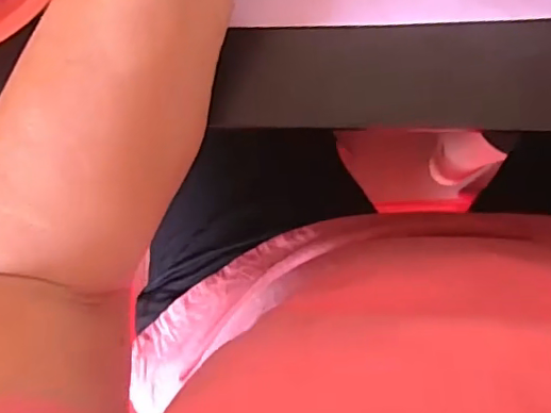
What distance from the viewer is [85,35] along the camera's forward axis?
0.770 ft

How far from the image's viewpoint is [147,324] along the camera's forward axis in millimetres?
476

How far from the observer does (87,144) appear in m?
0.246

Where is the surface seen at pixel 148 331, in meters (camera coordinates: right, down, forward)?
(-0.098, 0.093, 0.474)

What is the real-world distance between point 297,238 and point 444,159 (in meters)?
0.539

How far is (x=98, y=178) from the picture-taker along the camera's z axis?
253 mm

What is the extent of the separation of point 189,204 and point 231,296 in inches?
2.97

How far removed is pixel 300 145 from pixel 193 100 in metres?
0.200

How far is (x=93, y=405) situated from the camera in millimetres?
253

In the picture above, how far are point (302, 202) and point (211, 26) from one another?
0.233 meters

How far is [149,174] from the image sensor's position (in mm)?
266

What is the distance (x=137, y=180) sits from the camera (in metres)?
0.264

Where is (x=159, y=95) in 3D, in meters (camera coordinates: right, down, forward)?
(-0.049, -0.047, 0.250)

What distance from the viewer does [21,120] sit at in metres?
0.246

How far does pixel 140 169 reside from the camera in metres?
0.263

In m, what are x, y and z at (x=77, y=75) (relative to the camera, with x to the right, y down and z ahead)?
(-0.080, -0.053, 0.237)

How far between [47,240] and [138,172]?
4.7cm

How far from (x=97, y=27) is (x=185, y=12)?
0.036m
